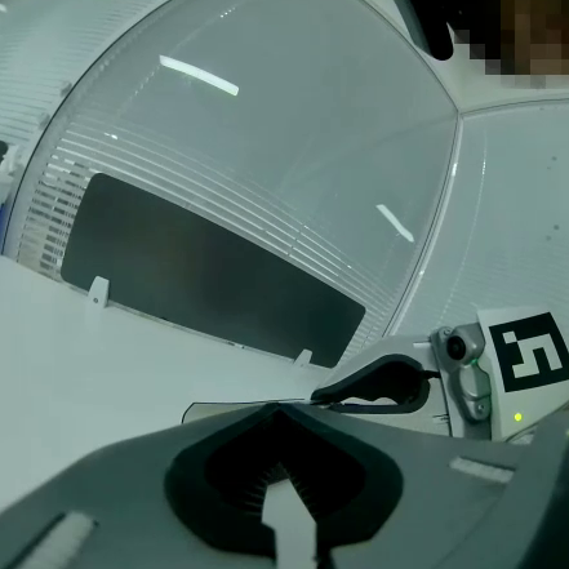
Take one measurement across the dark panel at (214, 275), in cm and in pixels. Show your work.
Actual size ~ 22.6 cm
Edges: (192, 329), (232, 232)
Size in the image = sqrt((232 - 192)**2 + (329 - 232)**2) = 105 px
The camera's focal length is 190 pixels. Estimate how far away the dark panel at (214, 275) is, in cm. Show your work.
Depth = focal length * actual size / size in the image = 190 * 22.6 / 105 = 40.9 cm
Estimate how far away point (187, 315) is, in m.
0.399
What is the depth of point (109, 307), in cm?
32.6
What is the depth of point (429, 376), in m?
0.130
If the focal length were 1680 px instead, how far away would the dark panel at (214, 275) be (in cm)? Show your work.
Depth = focal length * actual size / size in the image = 1680 * 22.6 / 105 = 361.6 cm
